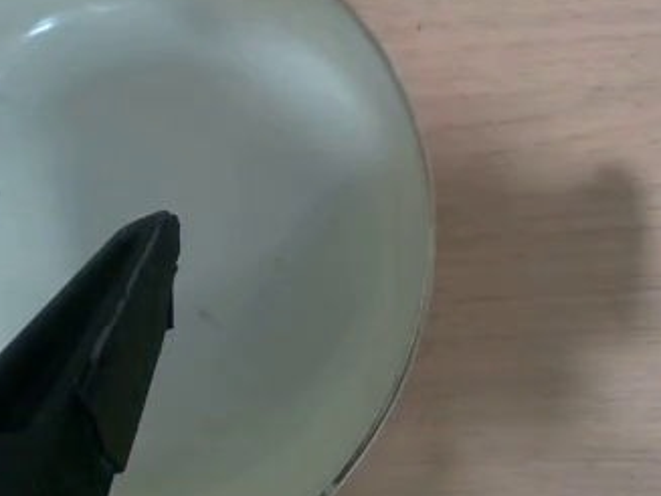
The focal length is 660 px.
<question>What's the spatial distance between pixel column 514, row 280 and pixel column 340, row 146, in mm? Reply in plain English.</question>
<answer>Pixel column 514, row 280 and pixel column 340, row 146 sit about 54 mm from each other.</answer>
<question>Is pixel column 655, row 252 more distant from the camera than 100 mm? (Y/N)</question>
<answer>Y.</answer>
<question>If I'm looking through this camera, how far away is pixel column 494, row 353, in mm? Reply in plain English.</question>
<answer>Judging by eye, pixel column 494, row 353 is 156 mm from the camera.</answer>
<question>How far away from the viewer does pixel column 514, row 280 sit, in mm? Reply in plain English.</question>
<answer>Looking through the camera, pixel column 514, row 280 is about 158 mm away.</answer>
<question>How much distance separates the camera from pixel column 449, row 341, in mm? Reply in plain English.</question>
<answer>The range from the camera to pixel column 449, row 341 is 159 mm.</answer>
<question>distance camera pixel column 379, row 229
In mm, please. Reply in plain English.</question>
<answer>In this image, the depth of pixel column 379, row 229 is roughly 161 mm.</answer>
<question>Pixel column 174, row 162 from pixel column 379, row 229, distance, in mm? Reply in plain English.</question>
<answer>The direct distance between pixel column 174, row 162 and pixel column 379, row 229 works out to 56 mm.</answer>
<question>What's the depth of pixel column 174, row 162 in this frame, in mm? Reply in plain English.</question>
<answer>From the lens, pixel column 174, row 162 is about 174 mm away.</answer>
